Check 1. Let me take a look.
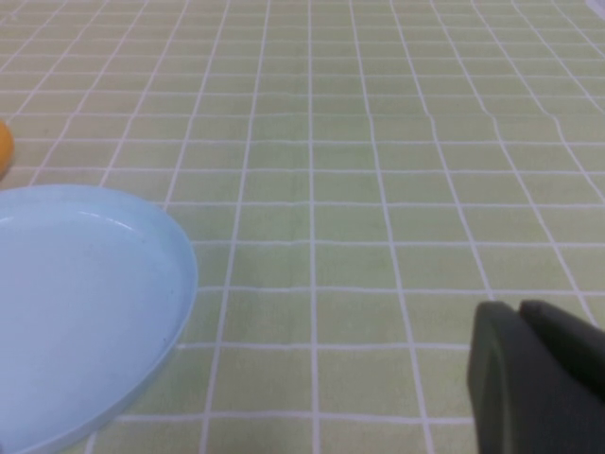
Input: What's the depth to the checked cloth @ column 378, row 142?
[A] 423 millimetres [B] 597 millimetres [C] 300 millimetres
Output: [A] 423 millimetres
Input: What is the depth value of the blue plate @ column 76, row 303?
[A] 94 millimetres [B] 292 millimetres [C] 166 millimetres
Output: [B] 292 millimetres
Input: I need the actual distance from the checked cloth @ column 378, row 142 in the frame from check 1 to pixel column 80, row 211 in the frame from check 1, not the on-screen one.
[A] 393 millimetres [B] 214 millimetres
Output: [B] 214 millimetres
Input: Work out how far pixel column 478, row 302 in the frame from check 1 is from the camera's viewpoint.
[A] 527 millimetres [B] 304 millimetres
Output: [B] 304 millimetres
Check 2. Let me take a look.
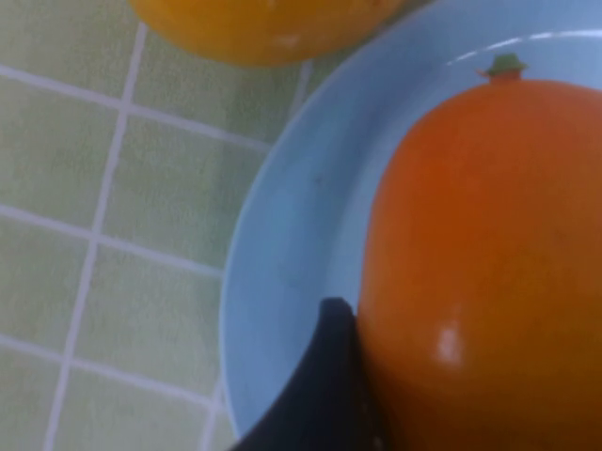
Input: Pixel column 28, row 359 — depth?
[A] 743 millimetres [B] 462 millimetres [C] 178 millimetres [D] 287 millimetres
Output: [C] 178 millimetres
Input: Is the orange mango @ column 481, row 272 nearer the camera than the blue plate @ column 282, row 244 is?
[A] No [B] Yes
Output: [B] Yes
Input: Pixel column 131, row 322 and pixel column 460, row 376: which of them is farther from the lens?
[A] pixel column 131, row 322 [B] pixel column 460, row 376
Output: [A] pixel column 131, row 322
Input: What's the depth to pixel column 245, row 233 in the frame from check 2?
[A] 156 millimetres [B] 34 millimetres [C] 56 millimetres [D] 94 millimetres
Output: [A] 156 millimetres
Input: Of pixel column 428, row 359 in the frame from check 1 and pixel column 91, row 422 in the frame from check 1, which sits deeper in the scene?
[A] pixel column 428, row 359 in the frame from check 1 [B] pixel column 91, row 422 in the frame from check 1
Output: [A] pixel column 428, row 359 in the frame from check 1
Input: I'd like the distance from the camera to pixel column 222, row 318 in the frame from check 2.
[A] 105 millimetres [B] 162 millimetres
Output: [B] 162 millimetres
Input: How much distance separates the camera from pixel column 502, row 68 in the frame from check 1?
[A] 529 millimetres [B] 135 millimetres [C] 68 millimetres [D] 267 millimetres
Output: [A] 529 millimetres
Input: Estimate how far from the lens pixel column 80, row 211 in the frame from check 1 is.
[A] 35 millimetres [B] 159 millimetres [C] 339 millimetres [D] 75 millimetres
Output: [C] 339 millimetres
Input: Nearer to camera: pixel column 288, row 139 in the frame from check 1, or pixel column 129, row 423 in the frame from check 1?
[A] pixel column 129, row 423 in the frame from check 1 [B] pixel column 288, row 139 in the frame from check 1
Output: [A] pixel column 129, row 423 in the frame from check 1
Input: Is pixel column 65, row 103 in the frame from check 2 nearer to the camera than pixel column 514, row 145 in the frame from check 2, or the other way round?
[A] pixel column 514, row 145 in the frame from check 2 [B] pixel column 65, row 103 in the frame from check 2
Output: [A] pixel column 514, row 145 in the frame from check 2
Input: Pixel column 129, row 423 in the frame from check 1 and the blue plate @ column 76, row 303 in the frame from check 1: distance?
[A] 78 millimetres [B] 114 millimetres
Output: [A] 78 millimetres
